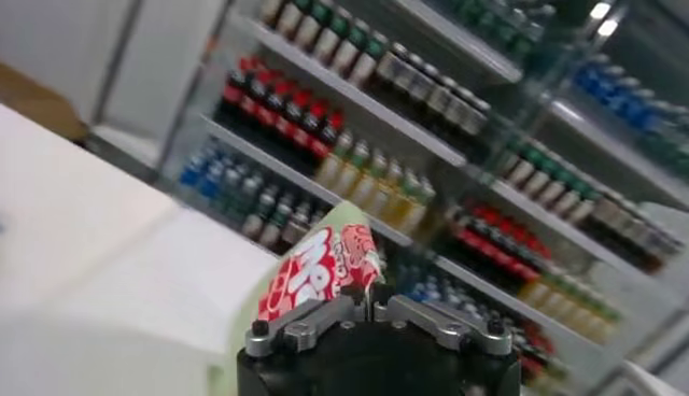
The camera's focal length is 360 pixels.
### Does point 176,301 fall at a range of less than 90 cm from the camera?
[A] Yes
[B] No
A

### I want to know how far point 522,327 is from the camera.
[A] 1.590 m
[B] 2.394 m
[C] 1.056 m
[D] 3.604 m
A

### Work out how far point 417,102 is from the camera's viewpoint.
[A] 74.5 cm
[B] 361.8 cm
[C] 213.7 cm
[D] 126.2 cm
D

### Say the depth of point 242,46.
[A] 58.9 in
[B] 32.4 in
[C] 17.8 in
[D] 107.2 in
A

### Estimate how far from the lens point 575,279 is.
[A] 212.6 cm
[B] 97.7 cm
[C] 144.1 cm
C

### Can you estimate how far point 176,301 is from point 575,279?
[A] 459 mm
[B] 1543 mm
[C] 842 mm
B

